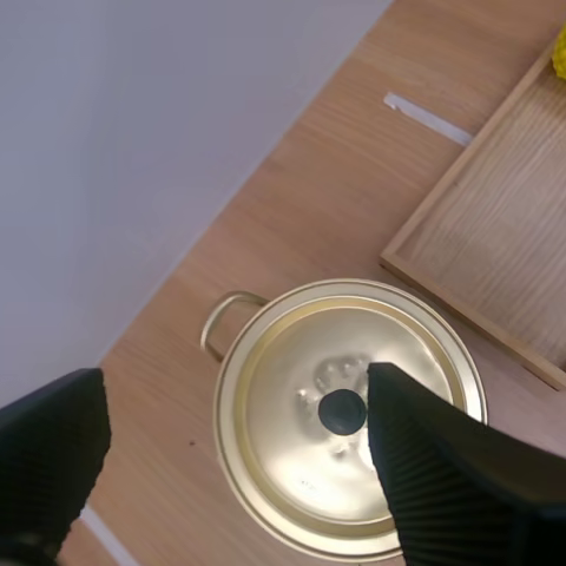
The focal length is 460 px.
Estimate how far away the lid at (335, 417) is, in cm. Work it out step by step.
Real size ≈ 17.0 cm
Edge pixels: (265, 526), (414, 297)
Size in the image = sqrt((414 - 265)^2 + (526 - 297)^2) = 273 px
Distance = focal length * real size / size in the image = 460 * 17.0 / 273 = 28.6 cm
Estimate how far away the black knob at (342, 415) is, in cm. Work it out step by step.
Real size ≈ 2.5 cm
Edge pixels: (342, 389), (342, 434)
Size in the image = 434 - 389 = 45 px
Distance = focal length * real size / size in the image = 460 * 2.5 / 45 = 25.6 cm
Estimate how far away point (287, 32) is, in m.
0.344
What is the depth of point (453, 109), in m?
0.395
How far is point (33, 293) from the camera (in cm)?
30.1
